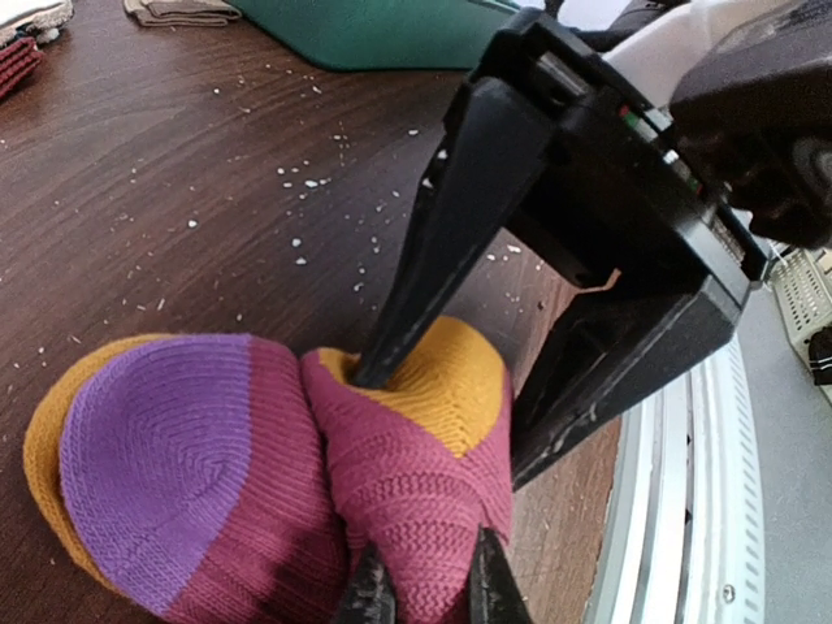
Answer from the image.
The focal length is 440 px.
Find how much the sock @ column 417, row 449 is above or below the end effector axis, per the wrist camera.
Nudge it 27 mm up.
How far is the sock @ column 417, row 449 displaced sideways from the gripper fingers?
From here, 3 mm left.
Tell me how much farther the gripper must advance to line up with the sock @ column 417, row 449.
6 mm ahead.
